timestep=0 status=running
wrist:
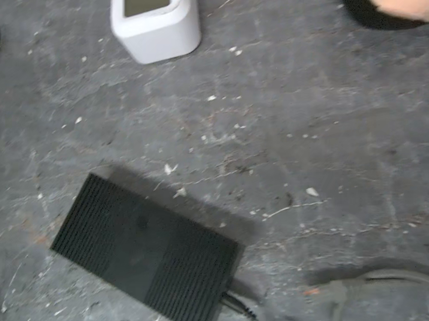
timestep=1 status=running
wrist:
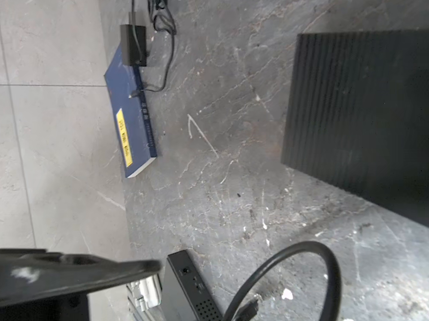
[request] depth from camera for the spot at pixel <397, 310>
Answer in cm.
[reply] 14.4 cm.
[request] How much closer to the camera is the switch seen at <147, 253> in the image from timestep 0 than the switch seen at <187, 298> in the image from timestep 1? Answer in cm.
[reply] 10.4 cm.
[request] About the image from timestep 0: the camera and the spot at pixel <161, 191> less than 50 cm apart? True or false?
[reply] True.
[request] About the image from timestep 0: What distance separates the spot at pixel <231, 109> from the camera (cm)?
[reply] 27.0 cm.
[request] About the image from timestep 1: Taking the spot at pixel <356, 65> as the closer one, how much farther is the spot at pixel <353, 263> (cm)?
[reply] 4.0 cm.
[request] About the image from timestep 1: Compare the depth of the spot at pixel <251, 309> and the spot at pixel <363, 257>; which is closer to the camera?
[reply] The spot at pixel <363, 257>.
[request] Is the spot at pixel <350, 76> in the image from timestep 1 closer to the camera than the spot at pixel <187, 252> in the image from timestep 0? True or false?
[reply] True.
